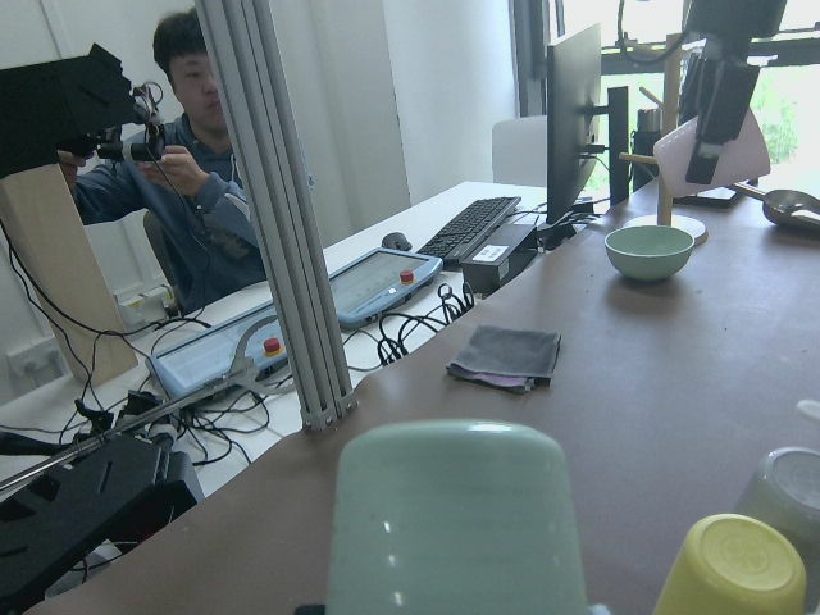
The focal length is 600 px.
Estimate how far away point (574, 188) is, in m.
1.30
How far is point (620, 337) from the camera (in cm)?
95.4
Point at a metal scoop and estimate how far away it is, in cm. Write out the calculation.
Location: (792, 208)
Opposite edges: (772, 221), (778, 190)
Size in pixels = √((778 − 772)² + (221 − 190)²) = 32 px
Real size ≈ 6.5 cm
Depth = focal length × real size / size in pixels = 600 × 6.5 / 32 = 121.9 cm
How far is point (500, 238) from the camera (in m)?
1.42
